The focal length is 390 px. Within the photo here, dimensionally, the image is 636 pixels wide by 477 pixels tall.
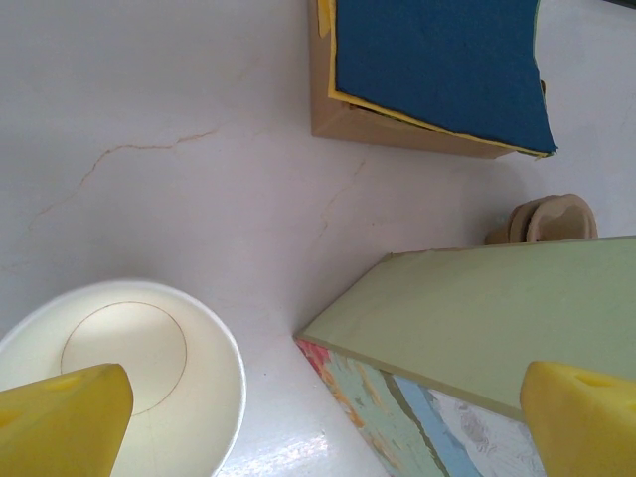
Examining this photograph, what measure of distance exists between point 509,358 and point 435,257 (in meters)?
0.124

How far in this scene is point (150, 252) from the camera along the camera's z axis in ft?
0.824

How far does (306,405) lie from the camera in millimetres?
288

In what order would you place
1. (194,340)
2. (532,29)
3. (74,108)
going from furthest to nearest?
(532,29)
(74,108)
(194,340)

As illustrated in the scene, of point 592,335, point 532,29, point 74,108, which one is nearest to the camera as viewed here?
point 592,335

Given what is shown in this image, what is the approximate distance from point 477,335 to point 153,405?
175mm

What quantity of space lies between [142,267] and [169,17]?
0.173 m

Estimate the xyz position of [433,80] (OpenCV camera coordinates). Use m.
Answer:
(0.084, -0.114, 0.283)

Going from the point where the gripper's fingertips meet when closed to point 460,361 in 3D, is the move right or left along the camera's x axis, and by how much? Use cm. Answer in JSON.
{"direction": "right", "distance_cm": 5.2}

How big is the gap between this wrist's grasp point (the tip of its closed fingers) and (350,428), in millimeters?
238

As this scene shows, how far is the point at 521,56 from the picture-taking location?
1.092 ft

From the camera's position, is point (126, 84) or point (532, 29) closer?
point (126, 84)

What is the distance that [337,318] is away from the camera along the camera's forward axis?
0.260m

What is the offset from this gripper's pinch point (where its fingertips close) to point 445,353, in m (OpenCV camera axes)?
(0.049, 0.011, 0.061)

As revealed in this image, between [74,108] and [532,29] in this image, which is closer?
[74,108]

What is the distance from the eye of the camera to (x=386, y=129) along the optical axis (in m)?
0.295

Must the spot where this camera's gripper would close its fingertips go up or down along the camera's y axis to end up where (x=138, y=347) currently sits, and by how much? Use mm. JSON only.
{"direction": "down", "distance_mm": 26}

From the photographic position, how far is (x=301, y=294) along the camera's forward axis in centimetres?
29.4

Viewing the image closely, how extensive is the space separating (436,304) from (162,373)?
15.5 cm

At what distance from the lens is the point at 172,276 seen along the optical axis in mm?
256

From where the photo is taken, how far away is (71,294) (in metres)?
0.131

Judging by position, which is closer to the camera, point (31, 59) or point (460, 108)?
point (31, 59)

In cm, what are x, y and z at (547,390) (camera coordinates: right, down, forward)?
(5.0, 3.3, 8.4)

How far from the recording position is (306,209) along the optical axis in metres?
0.301

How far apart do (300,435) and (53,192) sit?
0.231 meters

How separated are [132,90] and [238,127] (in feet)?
0.238

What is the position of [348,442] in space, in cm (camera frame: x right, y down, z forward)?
(2.3, 15.8, 30.0)
